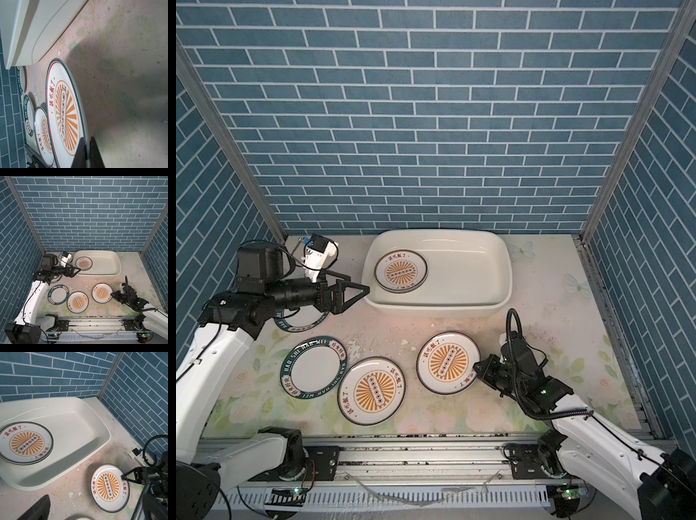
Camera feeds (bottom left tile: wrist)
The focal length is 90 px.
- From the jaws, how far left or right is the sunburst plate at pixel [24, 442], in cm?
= 26.7 left
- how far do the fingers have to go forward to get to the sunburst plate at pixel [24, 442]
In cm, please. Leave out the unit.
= 26.4
